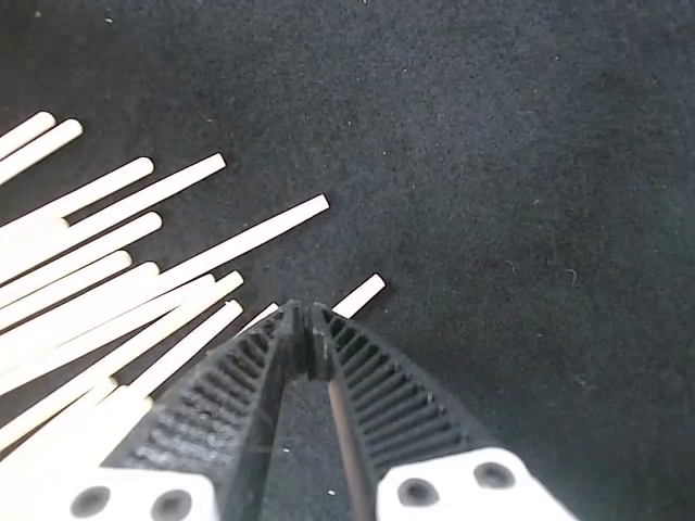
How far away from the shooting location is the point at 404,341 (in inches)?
5.88

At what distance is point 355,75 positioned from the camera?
0.162 m

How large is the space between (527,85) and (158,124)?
0.397 feet

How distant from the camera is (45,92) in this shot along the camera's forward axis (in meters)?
0.171

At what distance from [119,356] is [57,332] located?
2.2 cm

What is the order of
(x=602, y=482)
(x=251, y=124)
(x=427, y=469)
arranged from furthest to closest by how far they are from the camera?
(x=251, y=124)
(x=602, y=482)
(x=427, y=469)

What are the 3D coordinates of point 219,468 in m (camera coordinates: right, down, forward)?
(-0.019, 0.034, 0.079)

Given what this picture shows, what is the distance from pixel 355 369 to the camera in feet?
0.345

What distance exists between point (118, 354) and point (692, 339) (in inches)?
6.75

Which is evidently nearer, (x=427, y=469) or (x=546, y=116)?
(x=427, y=469)

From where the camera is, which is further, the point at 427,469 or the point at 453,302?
the point at 453,302

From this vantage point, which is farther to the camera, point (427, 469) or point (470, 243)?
point (470, 243)

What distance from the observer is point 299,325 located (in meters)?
0.127

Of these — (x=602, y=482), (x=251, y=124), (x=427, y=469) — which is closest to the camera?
(x=427, y=469)

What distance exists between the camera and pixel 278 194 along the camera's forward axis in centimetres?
15.9

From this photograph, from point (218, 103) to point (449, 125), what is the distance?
0.076 meters

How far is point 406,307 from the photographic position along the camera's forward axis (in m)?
0.151

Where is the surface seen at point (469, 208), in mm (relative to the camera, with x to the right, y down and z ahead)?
(40, -14, 153)

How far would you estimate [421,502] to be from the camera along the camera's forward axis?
0.244 ft

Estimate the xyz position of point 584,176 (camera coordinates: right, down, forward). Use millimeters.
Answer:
(74, -23, 151)

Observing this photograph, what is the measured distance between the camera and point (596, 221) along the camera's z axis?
5.86 inches

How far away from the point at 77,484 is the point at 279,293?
0.086 metres

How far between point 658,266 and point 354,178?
0.094 meters
